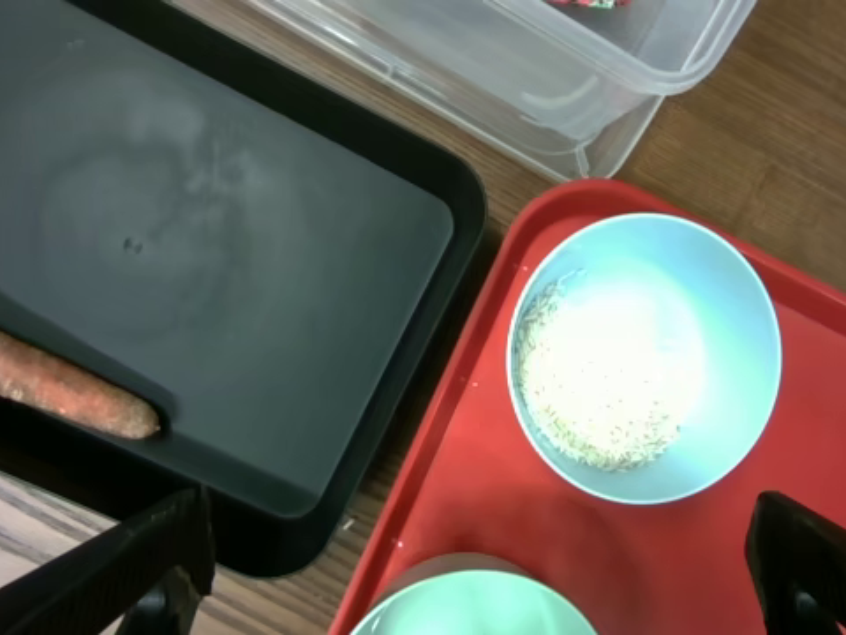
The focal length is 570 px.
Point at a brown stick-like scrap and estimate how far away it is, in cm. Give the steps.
Position in the image: (25, 374)
Edge pixels: (21, 401), (44, 351)
Span in the image = √((44 - 21)² + (401 - 351)²) = 55 px
Real span ≈ 2.1 cm
Distance = focal length · real span / span in the image = 570 · 2.1 / 55 = 21.8 cm
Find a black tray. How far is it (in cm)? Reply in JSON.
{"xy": [221, 231], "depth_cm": 25.5}
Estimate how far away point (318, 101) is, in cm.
23.5
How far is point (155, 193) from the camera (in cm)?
25.1
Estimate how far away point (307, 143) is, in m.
0.259
